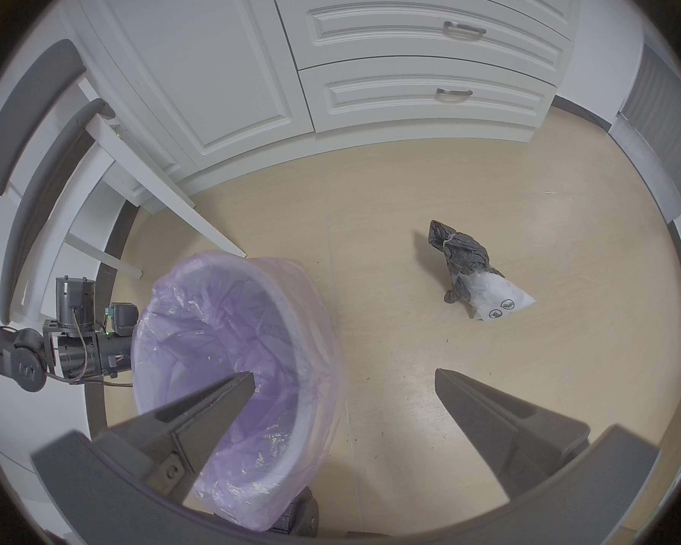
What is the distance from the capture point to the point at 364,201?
47.4 centimetres

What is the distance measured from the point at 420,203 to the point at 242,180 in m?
0.57

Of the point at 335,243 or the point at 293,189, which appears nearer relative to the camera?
the point at 335,243

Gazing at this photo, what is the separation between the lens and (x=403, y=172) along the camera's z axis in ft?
1.62

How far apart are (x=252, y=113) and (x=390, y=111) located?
37.2cm

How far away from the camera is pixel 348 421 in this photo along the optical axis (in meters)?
0.30

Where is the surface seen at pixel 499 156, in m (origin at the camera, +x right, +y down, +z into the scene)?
(0.521, -0.383, 0.476)

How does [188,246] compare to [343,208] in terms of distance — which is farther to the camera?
[188,246]

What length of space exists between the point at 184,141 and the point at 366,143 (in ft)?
1.83

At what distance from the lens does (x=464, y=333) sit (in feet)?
1.07

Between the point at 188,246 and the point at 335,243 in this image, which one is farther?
the point at 188,246

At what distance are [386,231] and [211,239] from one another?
0.38 metres

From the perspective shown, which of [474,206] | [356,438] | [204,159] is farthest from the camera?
[204,159]

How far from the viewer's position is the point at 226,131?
43.3 cm

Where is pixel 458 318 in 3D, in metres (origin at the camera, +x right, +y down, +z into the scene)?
(0.227, 0.087, 0.339)

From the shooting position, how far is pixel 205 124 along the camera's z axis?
0.40m

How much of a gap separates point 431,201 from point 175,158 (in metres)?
0.78

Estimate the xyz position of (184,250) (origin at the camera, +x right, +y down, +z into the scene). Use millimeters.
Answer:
(-500, -73, 526)

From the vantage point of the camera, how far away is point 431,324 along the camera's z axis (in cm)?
34.4

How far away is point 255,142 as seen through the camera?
0.49 meters

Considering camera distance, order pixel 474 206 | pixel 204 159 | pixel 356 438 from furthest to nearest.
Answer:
1. pixel 204 159
2. pixel 474 206
3. pixel 356 438

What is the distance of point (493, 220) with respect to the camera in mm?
400

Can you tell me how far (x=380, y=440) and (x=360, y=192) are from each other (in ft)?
1.79
